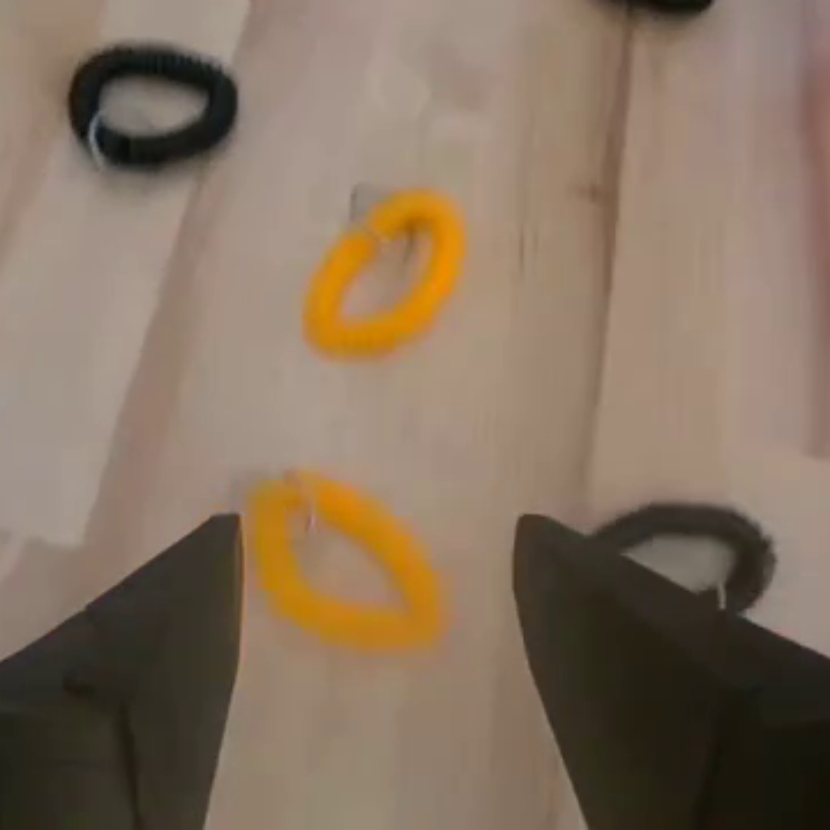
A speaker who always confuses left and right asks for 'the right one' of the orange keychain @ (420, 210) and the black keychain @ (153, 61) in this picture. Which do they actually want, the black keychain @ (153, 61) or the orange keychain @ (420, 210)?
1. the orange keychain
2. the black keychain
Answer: 2
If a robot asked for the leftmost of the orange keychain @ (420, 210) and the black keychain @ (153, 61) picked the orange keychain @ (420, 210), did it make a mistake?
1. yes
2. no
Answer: 1
